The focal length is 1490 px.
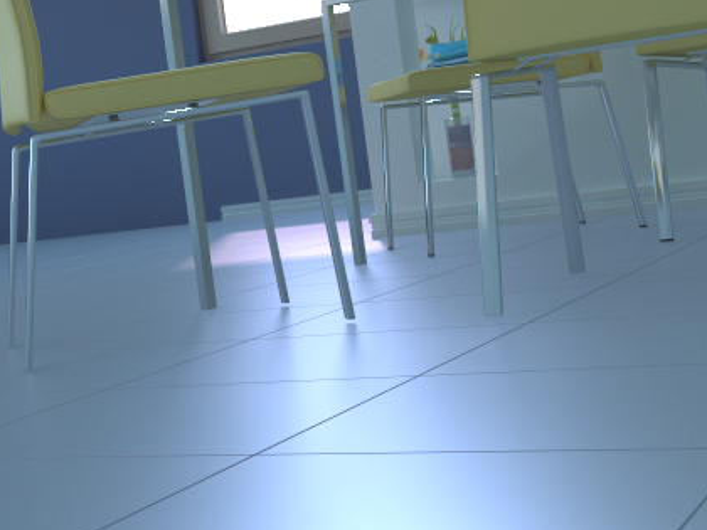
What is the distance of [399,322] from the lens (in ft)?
6.67

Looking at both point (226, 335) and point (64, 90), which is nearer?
point (64, 90)

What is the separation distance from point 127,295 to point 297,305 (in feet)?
2.43

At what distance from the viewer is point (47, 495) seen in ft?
3.81

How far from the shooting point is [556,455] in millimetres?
1111

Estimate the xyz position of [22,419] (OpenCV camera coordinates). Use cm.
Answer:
(-35, 16, 156)

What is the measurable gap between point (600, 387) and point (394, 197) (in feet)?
8.43

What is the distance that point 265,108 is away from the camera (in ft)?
21.4

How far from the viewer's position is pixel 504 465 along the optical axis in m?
1.10

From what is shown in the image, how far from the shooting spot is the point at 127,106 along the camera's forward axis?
1990mm

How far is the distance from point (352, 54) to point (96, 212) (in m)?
1.51

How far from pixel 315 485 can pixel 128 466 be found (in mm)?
216

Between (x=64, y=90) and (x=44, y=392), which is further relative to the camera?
(x=64, y=90)

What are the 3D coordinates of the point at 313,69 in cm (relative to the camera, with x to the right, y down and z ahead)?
(-5, -27, 206)

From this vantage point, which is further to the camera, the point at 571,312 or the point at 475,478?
the point at 571,312

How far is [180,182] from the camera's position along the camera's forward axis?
6.74 meters

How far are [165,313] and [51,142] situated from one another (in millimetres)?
407

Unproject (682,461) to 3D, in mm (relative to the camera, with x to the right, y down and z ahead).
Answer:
(220, 132, 1049)

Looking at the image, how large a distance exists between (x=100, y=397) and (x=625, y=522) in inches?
34.0

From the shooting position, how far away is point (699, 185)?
3582 mm

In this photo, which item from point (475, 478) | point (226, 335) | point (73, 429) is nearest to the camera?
point (475, 478)

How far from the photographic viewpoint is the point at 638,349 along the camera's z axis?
1.56m

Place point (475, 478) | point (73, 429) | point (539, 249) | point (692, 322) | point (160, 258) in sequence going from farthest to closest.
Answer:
point (160, 258) > point (539, 249) > point (692, 322) > point (73, 429) > point (475, 478)
